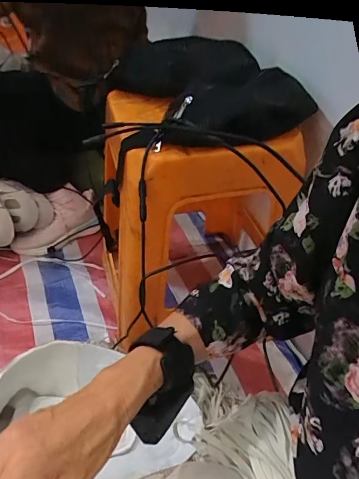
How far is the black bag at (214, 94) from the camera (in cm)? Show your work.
Opposite edges: (114, 69), (317, 110)
Physical size ≈ 32.3 cm
Size in pixels = √((317 − 114)² + (110 − 69)²) = 207 px
Focal length ≈ 370 px
Distance = focal length × physical size / size in pixels = 370 × 32.3 / 207 = 57.7 cm
